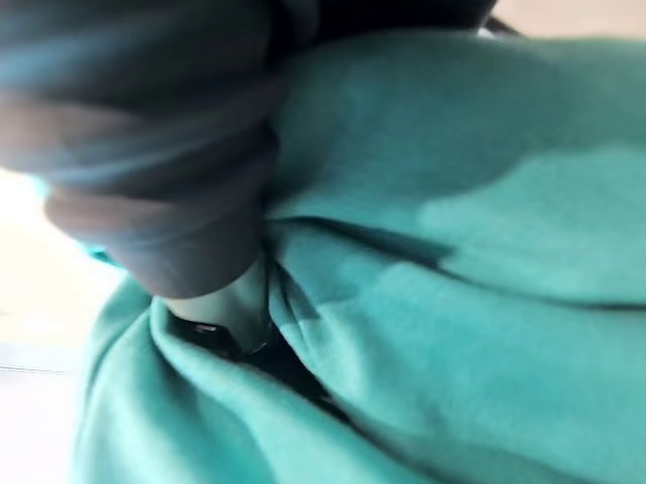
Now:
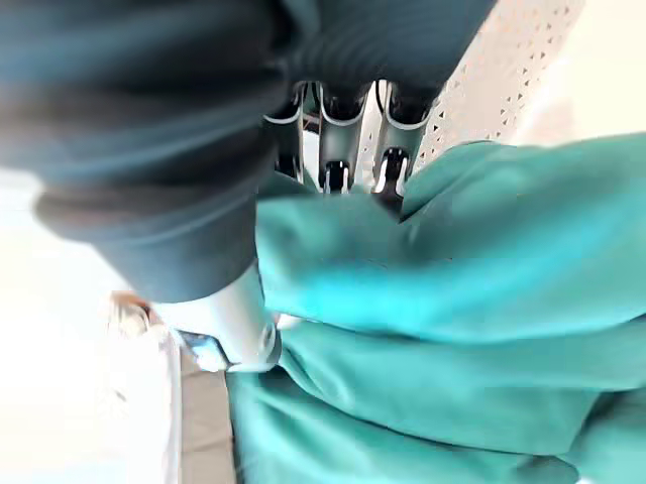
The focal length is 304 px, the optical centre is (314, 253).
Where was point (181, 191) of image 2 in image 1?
on the gripper
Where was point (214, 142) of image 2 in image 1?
on the gripper
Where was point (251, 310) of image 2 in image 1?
moved
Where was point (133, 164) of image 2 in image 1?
on the gripper
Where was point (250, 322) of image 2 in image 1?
moved
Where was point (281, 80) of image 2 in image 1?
on the gripper
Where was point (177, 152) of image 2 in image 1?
on the gripper
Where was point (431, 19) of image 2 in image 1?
out of view
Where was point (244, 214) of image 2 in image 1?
on the gripper
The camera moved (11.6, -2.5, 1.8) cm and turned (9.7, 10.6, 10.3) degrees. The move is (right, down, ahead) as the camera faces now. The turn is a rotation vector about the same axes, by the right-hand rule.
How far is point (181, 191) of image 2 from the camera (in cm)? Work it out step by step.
Match in image 1: it moves with the camera, so can't triangulate
Depth ≈ 5.4 cm
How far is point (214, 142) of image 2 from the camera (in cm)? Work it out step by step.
Match in image 1: it moves with the camera, so can't triangulate
Depth ≈ 5.2 cm
